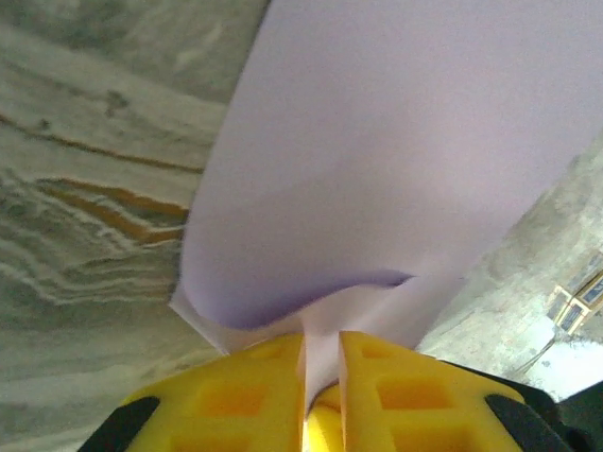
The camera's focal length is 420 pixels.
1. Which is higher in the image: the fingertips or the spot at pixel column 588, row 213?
the spot at pixel column 588, row 213
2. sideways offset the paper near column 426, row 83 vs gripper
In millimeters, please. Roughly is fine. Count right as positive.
17
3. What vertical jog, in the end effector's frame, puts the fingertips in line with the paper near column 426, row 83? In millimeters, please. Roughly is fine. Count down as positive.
-59
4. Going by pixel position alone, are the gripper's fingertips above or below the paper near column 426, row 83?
below
